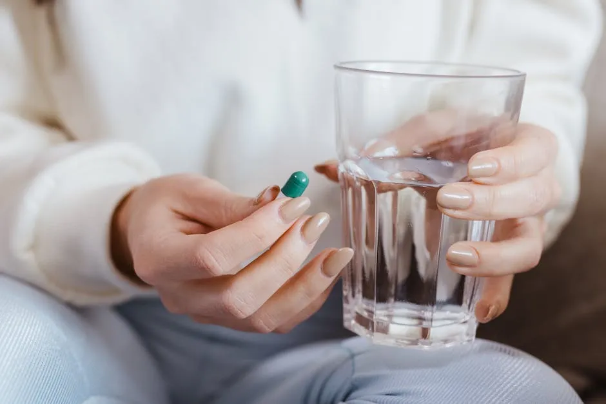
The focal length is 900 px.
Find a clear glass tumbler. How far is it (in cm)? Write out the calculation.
Pixel: (405, 185)
Edge pixels: (399, 344), (426, 64)
Apparent span = sqrt((426 - 399)**2 + (344 - 64)**2) = 281 px
True span ~ 12.0 cm
Distance = focal length * true span / apparent span = 900 * 12.0 / 281 = 38.4 cm
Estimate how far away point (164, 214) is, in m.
0.385
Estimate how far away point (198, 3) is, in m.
0.478
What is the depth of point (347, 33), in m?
0.481
